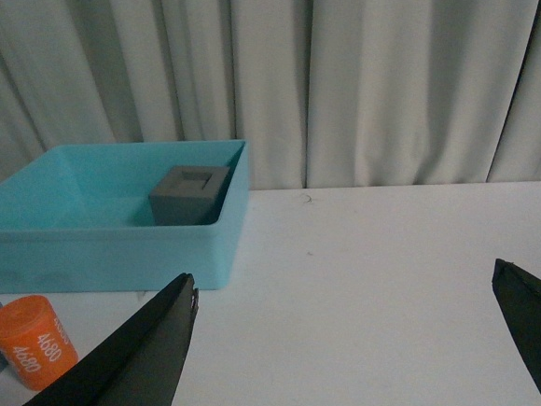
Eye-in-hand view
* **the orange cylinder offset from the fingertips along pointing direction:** 5.4 inches.
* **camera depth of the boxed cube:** 19.0 inches.
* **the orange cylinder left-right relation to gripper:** Left.
